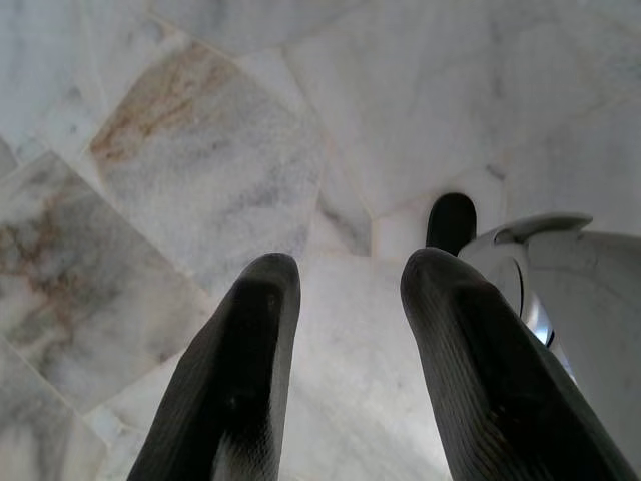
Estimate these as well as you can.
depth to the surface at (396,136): 25.5 in.
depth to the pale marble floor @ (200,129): 26.9 in.
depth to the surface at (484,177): 25.1 in.
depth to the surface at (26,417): 29.2 in.
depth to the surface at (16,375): 29.2 in.
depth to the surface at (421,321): 3.5 in.
